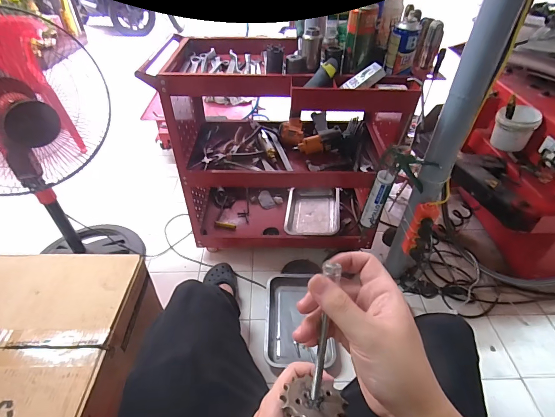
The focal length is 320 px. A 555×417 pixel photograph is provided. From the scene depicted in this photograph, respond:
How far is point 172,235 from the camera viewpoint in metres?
1.400

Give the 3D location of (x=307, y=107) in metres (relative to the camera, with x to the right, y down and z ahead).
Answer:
(0.118, -0.399, 1.273)

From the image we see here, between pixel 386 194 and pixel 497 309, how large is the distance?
60.6cm

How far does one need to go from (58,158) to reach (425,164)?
3.677ft

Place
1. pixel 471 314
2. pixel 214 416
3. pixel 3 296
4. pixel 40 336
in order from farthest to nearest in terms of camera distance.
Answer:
1. pixel 471 314
2. pixel 3 296
3. pixel 40 336
4. pixel 214 416

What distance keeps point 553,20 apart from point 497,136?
0.449 metres

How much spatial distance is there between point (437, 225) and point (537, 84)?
26.68 inches

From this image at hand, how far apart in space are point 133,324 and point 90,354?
0.362ft

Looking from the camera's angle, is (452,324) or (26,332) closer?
(452,324)

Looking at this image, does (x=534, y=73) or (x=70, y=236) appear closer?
(x=70, y=236)

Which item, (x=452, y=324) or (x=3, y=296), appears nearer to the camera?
(x=452, y=324)

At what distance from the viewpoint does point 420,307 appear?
3.792 ft

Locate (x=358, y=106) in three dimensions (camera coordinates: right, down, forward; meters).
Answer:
(0.315, -0.399, 1.262)

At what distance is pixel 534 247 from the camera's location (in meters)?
1.076

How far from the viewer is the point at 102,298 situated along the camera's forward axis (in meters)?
0.603

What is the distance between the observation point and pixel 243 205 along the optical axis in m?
1.433

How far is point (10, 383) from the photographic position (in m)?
0.500

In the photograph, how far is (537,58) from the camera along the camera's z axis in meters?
1.222

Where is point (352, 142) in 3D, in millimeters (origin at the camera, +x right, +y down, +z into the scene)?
(270, -236, 1163)

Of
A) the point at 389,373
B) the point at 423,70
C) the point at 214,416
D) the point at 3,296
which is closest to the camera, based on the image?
the point at 389,373

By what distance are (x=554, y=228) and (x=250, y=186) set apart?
3.953ft

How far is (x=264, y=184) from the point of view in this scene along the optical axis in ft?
4.800

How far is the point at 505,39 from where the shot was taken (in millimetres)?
686
